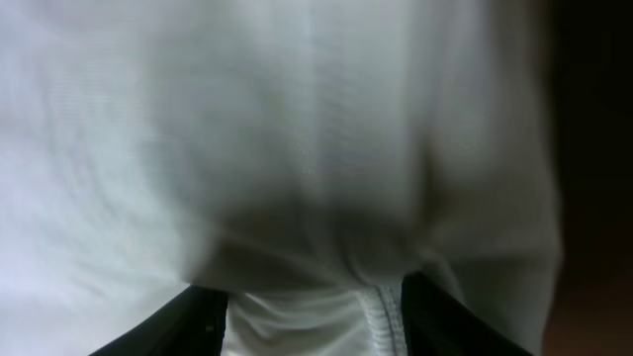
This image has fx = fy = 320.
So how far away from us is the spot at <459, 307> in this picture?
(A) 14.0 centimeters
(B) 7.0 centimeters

B

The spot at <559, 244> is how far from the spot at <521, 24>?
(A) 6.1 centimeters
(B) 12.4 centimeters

A

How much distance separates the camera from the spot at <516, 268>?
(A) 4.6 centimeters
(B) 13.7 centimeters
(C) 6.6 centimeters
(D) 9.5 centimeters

D

